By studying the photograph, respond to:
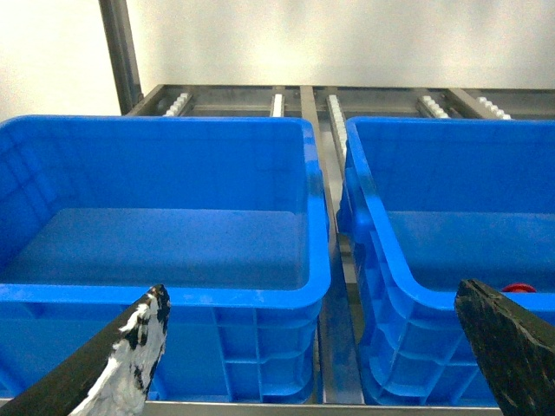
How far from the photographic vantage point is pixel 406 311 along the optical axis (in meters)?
0.250

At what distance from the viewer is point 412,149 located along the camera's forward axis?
49.7 cm

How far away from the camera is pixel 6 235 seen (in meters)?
0.469

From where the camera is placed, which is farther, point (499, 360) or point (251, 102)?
point (251, 102)

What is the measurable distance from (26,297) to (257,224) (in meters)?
0.338

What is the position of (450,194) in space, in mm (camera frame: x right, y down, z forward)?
(255, -41, 547)

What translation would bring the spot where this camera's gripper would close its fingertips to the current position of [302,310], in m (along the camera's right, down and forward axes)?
(0.002, 0.040, 0.144)

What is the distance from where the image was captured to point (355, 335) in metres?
0.376

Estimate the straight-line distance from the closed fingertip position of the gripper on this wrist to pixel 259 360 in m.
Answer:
0.196

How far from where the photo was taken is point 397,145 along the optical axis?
493 mm

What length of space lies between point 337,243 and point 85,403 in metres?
0.445

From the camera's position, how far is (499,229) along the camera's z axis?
542 mm

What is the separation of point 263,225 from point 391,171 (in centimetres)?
20.7

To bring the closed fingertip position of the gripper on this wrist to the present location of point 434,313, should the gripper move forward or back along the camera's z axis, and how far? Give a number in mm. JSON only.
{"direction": "forward", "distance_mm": 141}

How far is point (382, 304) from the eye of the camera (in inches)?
11.67

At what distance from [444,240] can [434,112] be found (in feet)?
1.880

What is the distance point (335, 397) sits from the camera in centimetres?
31.9

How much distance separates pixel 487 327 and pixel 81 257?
1.712 ft

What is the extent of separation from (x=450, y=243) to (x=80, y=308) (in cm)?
47.2

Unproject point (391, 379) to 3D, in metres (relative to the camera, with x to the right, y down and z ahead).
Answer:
(0.092, 0.140, 0.311)

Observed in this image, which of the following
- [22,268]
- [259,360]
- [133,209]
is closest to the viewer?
[259,360]

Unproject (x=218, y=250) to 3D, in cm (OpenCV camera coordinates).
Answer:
(-9.6, 4.2, 50.2)

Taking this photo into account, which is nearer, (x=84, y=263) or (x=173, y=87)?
(x=84, y=263)

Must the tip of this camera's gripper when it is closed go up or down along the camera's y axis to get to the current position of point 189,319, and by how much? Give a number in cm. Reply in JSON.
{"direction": "down", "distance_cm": 4.6}

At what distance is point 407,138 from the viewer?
0.487 metres

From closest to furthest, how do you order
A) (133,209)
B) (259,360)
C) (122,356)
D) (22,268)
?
(122,356)
(259,360)
(22,268)
(133,209)

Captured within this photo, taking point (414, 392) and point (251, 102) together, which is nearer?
point (414, 392)
